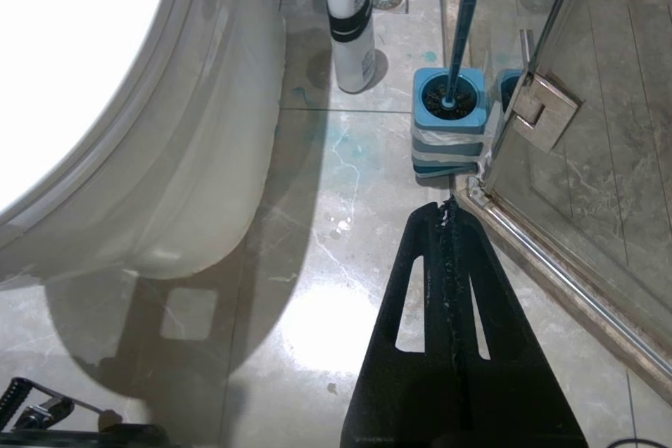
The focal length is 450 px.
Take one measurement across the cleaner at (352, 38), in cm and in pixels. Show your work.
Real size ≈ 6.7 cm
Opposite edges: (332, 40), (373, 37)
Size in pixels = √((373 - 332)² + (40 - 37)²) = 41 px
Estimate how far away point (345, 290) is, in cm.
69.9
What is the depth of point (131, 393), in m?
0.65
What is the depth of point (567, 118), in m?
0.45
